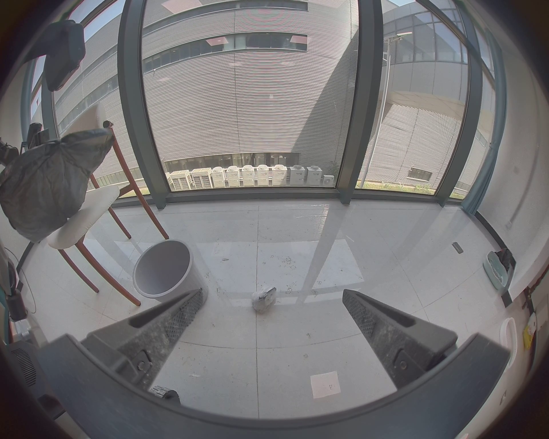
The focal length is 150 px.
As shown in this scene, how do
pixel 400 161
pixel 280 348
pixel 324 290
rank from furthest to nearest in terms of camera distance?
pixel 400 161 → pixel 324 290 → pixel 280 348

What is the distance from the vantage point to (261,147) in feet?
3.162

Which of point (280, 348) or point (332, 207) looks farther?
point (332, 207)

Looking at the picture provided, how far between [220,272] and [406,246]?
3.711 ft

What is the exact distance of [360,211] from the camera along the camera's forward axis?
41.11 inches

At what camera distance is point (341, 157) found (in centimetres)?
102.8

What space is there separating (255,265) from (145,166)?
0.998 metres

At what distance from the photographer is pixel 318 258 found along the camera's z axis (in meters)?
0.726

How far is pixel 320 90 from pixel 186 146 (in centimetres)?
98.8

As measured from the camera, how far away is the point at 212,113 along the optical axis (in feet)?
2.580

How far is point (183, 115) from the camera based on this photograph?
0.762 metres

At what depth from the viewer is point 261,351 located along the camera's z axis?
41.4cm

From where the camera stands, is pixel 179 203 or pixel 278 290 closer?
pixel 278 290

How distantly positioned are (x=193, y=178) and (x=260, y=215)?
24.77 inches

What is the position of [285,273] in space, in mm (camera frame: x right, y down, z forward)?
(48, 245, 663)

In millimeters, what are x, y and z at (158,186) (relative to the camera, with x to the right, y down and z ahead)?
(-894, -262, 940)

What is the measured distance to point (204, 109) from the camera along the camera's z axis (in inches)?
30.02

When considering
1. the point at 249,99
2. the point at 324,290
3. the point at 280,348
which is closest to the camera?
the point at 280,348

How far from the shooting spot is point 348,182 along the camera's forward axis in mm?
1005

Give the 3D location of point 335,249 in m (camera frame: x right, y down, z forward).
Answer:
(0.331, 0.157, 0.771)

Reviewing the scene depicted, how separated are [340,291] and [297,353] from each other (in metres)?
0.317

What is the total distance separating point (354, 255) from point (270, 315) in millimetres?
527

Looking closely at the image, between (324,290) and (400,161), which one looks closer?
(324,290)
